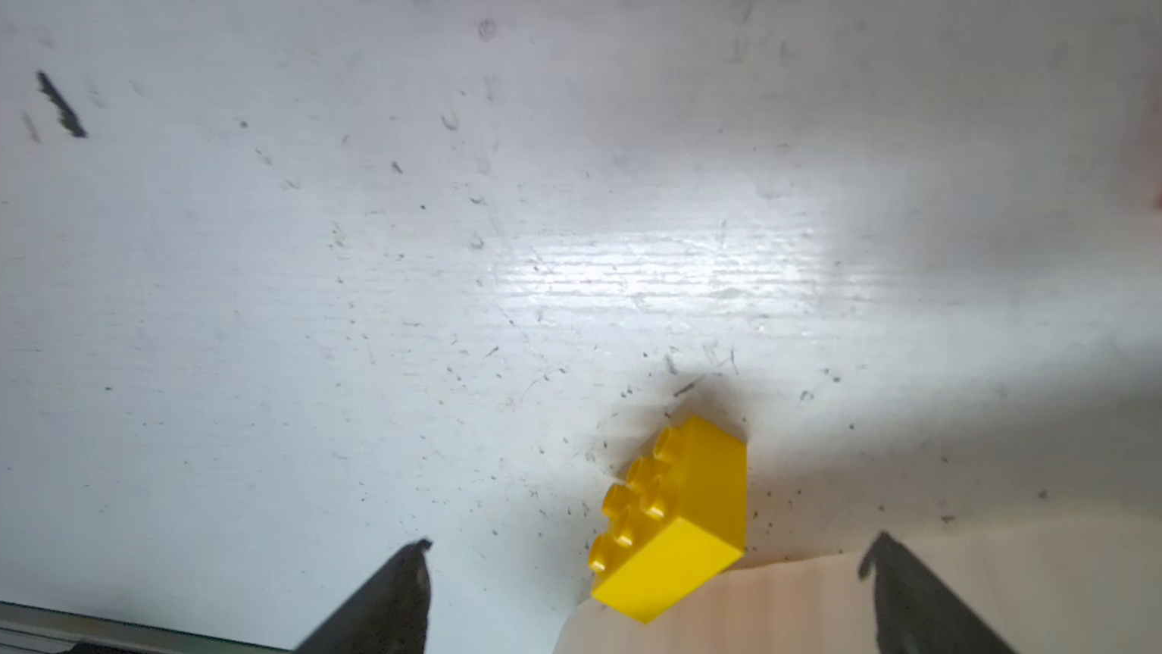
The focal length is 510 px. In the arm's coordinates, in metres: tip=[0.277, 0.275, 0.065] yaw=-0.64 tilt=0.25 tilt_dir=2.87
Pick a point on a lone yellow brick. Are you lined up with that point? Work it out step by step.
Lone yellow brick: at (672, 518)
Going straight down, the gripper lands at: (694, 366)
Error right in the picture ≈ 0.000 m
Error up in the picture ≈ -0.019 m
Picture right, in the arm's axes = (cos(yaw), sin(yaw)) = (cos(-0.64), sin(-0.64)) = (0.802, -0.597)
Picture up, in the arm's axes = (-sin(yaw), cos(yaw)) = (0.597, 0.802)
Move = error right × picture right + error up × picture up = 0.000 × (0.802, -0.597) + (-0.019) × (0.597, 0.802) = (-0.011, -0.015) m
Goal = tip + move = (0.277, 0.275) + (-0.011, -0.015) = (0.266, 0.260) m
Length of the move = √((-0.011)² + (-0.015)²) = 0.019 m
Lined up (within 0.02 m)? 0.019 < 0.02, so yes
